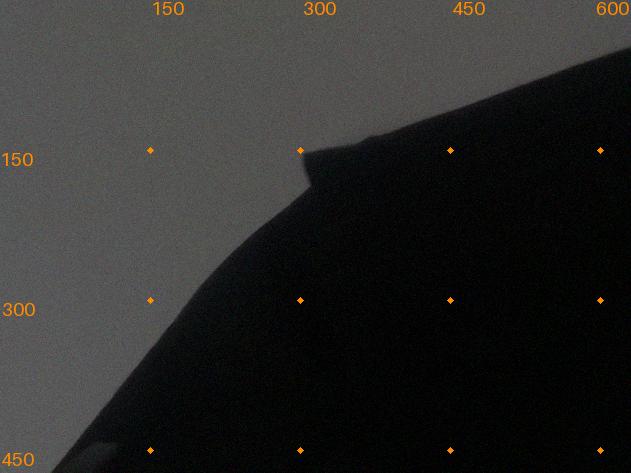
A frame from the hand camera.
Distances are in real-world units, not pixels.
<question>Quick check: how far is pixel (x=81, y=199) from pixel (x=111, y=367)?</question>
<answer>4.5 centimeters</answer>
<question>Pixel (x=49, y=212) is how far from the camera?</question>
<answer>17.9 centimeters</answer>
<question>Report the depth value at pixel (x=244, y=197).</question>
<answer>18.1 centimeters</answer>
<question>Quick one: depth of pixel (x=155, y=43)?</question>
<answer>18.3 centimeters</answer>
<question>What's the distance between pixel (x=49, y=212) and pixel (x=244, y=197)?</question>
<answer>5.1 centimeters</answer>
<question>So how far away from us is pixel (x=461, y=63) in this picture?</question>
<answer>18.6 centimeters</answer>
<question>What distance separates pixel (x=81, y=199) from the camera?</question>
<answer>17.9 centimeters</answer>
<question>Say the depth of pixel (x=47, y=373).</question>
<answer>17.8 centimeters</answer>
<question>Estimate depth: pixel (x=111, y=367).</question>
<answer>17.9 centimeters</answer>
